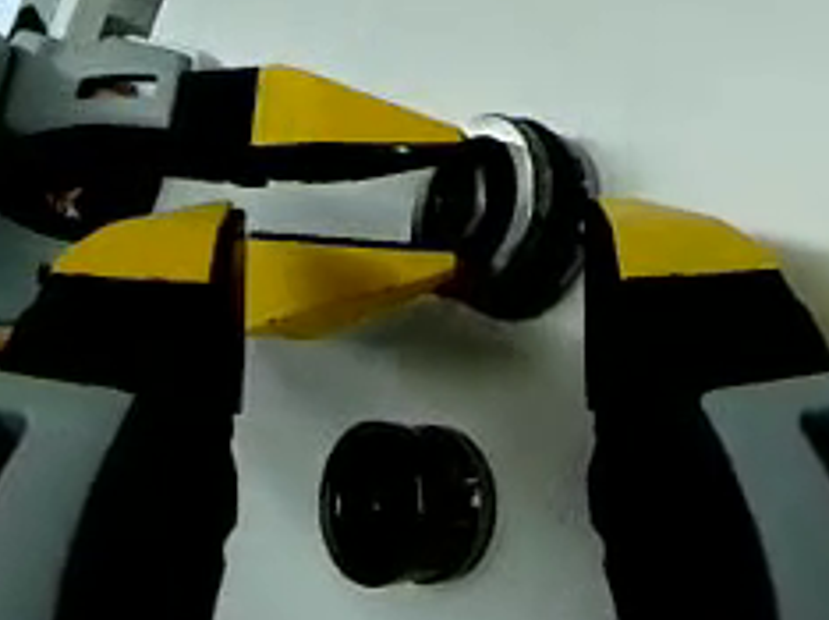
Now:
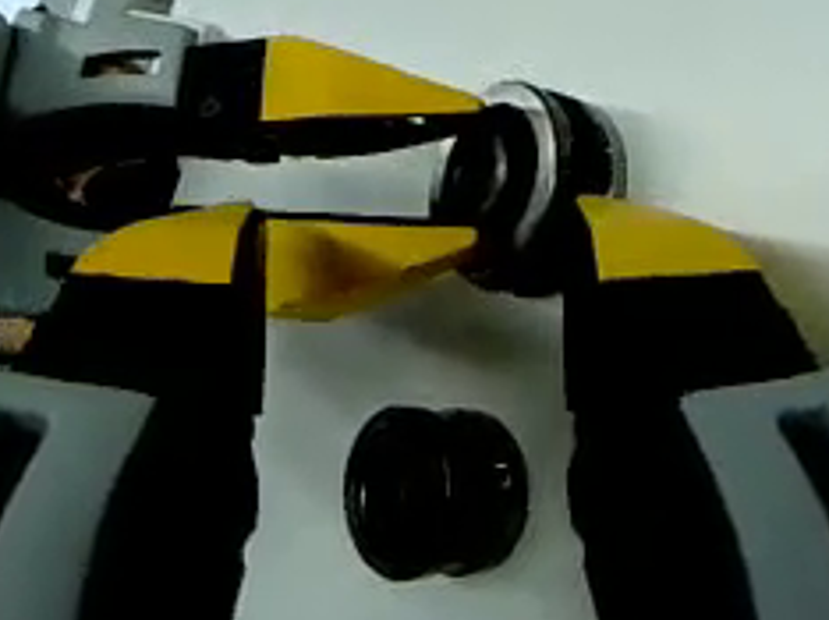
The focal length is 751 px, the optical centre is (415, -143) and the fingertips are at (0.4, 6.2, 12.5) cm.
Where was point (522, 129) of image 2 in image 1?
[502, 161]
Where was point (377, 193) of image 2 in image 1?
[360, 216]
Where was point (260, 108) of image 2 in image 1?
[250, 133]
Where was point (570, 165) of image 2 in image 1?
[549, 196]
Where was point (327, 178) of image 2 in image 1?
[312, 202]
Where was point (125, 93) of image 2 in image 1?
[120, 115]
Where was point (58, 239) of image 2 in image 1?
[49, 251]
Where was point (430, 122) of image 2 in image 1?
[414, 151]
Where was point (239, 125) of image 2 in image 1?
[229, 149]
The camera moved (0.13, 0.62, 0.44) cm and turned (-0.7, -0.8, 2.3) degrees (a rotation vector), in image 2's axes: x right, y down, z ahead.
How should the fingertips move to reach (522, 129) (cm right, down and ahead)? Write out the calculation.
In image 1: (502, 161)
Lens distortion: too large to triangulate
Estimated depth ≈ 13.5 cm
Right of the camera ≈ 2.0 cm
Down from the camera ≈ 5.2 cm
Offset = (right, down, depth) - fingertips = (2.0, 5.2, 13.5) - (0.4, 6.2, 12.5) = (1.6, -1.0, 1.0) cm
Is that point where the fingertips would close? maybe
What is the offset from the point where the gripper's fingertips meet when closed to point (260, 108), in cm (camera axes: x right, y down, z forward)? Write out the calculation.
In image 1: (250, 133)
Lens distortion: too large to triangulate
Estimated depth ≈ 15.2 cm
Right of the camera ≈ -3.3 cm
Down from the camera ≈ 5.4 cm
Offset = (right, down, depth) - fingertips = (-3.3, 5.4, 15.2) - (0.4, 6.2, 12.5) = (-3.7, -0.8, 2.7) cm
Is that point where the fingertips would close? no
